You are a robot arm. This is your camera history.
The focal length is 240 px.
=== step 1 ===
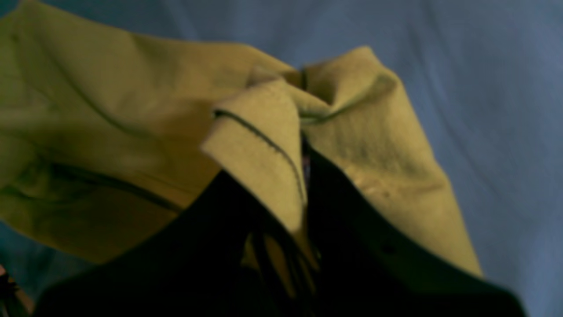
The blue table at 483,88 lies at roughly 14.3 cm from the camera.
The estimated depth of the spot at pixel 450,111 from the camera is 14.6 cm.
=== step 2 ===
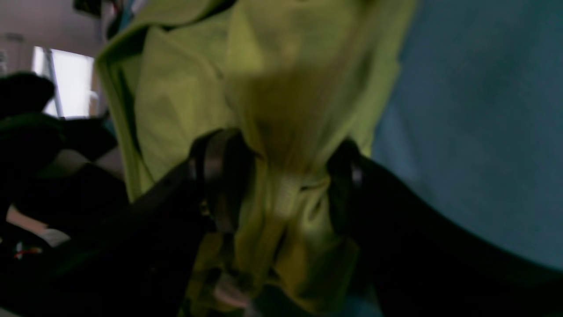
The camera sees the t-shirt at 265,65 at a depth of 9.2 cm.
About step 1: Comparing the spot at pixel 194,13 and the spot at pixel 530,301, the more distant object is the spot at pixel 194,13.
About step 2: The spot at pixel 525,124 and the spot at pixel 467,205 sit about 2.9 cm from each other.
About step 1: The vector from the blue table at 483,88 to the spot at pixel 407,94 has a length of 4.3 cm.
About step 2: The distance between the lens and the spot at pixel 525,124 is 7.0 cm.
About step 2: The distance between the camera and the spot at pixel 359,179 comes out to 7.9 cm.
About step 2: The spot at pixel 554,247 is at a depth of 6.6 cm.
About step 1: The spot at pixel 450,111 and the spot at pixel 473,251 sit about 8.3 cm from each other.
